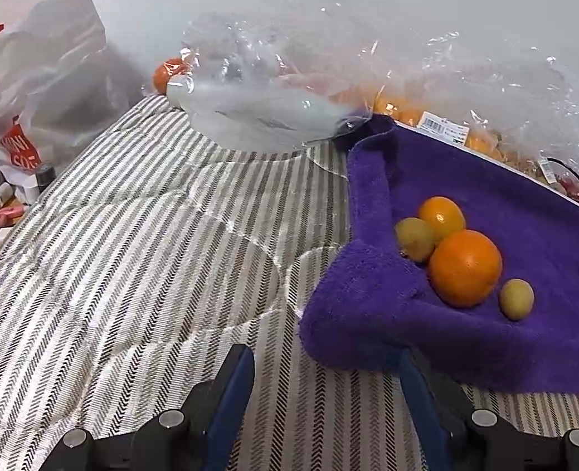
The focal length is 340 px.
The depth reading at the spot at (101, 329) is 133 mm.
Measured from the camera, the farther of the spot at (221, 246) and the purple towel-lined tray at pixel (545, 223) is the purple towel-lined tray at pixel (545, 223).
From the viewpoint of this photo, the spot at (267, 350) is 143 mm away.
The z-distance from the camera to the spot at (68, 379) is 111 mm.
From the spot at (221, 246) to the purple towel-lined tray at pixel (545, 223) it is 317 mm.
